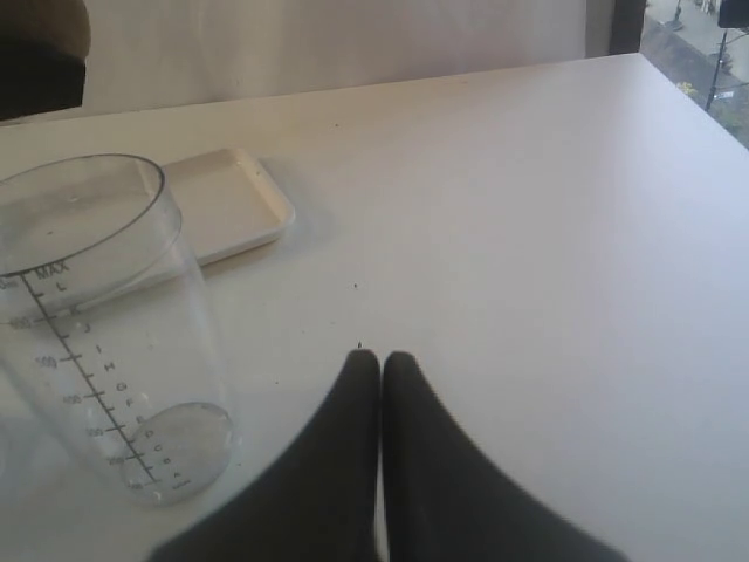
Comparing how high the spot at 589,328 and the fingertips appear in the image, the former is higher.
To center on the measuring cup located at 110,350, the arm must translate left.
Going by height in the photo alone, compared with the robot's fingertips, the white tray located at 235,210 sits higher.
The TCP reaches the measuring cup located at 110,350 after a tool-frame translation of 9.6 cm to the left, 3.4 cm down and 8.7 cm forward.
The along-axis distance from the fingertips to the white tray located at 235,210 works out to 39.4 cm.
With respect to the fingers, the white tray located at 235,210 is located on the left.
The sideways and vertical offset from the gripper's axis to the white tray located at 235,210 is 11.9 cm to the left and 6.8 cm down.
